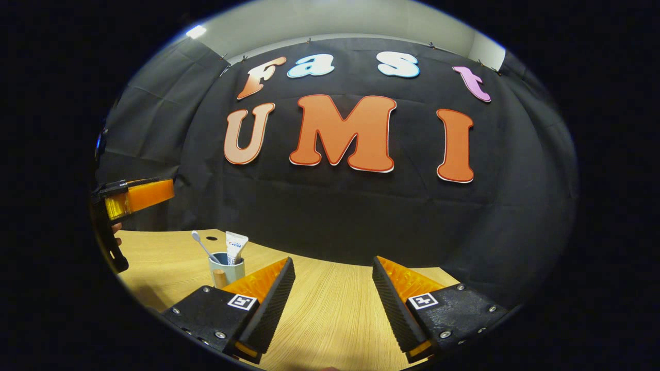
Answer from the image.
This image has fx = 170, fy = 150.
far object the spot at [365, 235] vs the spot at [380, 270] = The spot at [365, 235]
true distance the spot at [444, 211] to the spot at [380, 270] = 45 centimetres
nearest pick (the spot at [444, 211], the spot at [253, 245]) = The spot at [444, 211]
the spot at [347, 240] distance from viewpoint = 52 centimetres
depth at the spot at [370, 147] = 48 centimetres
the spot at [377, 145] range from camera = 47 centimetres
